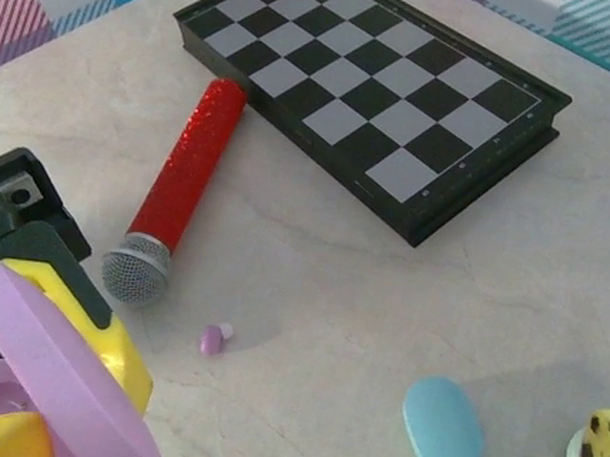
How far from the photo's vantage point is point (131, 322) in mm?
424

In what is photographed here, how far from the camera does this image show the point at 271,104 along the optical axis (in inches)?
19.92

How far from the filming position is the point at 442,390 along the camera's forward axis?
34.6 centimetres

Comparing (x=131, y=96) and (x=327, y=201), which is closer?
(x=327, y=201)

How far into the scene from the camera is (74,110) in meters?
0.573

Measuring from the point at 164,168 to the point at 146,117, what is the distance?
0.119m

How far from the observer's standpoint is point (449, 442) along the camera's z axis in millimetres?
329

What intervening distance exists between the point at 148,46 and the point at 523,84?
40.0cm

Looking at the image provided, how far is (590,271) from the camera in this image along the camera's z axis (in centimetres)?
41.2

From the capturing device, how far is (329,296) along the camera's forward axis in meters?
0.421

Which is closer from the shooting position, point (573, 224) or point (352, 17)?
point (573, 224)

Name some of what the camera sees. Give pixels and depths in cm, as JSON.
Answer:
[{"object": "purple earbud", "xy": [211, 339], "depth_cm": 39.5}, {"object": "red microphone", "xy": [185, 188], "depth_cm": 45.5}, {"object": "blue oval case", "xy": [442, 426], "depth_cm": 33.5}]

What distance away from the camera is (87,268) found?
45.8cm

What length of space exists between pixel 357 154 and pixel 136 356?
1.060 feet

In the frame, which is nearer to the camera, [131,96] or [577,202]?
[577,202]

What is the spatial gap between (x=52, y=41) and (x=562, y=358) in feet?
2.039

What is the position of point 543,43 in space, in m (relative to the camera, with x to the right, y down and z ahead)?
(0.244, -0.190, 0.570)

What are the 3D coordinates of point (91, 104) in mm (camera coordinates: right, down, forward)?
(-220, -128, 577)
